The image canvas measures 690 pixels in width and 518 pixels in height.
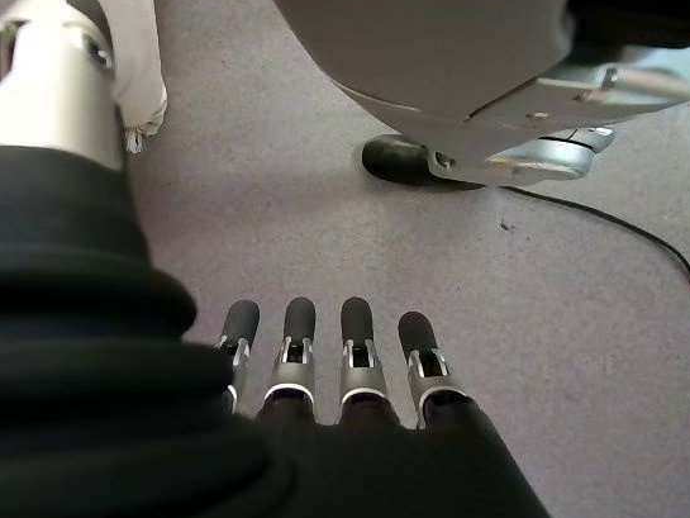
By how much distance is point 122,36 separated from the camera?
48.5cm

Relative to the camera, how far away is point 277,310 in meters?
0.685

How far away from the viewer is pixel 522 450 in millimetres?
710

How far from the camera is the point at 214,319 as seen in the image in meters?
0.697
